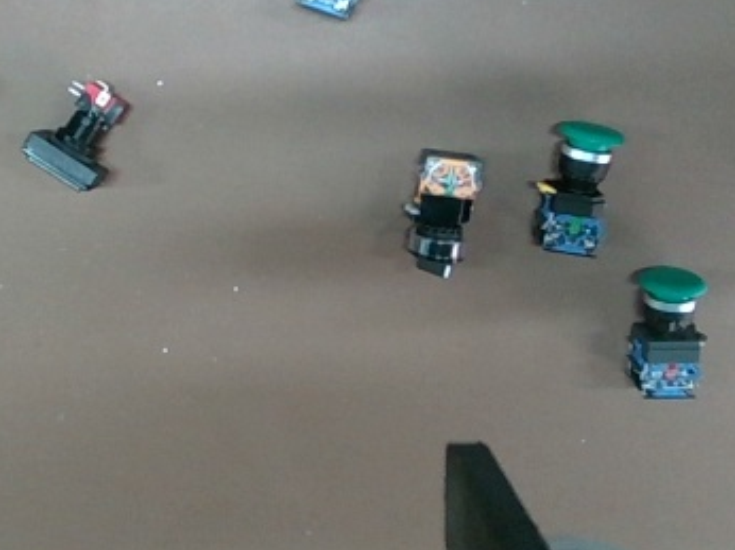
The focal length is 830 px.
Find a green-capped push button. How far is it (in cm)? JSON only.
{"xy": [593, 136], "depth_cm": 48.3}
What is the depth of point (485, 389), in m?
0.551
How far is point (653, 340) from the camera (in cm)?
50.5
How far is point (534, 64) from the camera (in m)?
0.504
